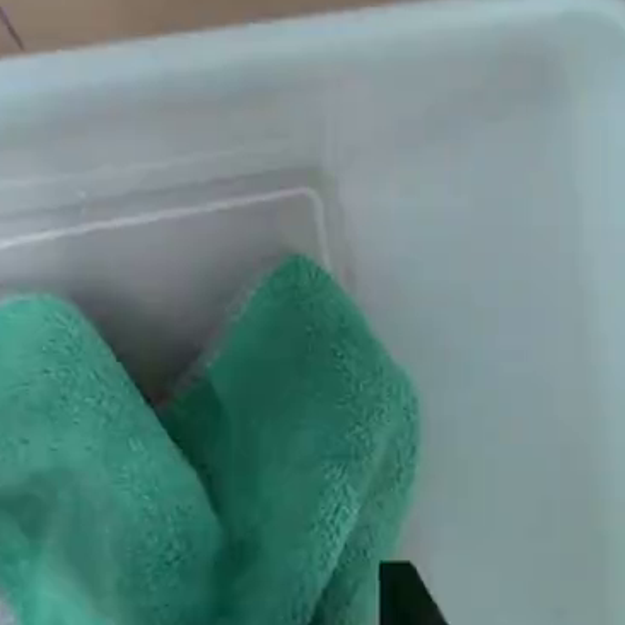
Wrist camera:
Query: Find a green cloth. Give the pixel, then the depth in centimetres.
Result: [176, 487], 15cm
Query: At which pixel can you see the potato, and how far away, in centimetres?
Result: I don't see any potato in this image.
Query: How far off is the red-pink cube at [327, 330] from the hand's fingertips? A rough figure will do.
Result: I don't see a red-pink cube.
Query: Are the gripper fingertips closer than 30cm to the plastic box at [566, 352]? Yes or no?
Result: Yes
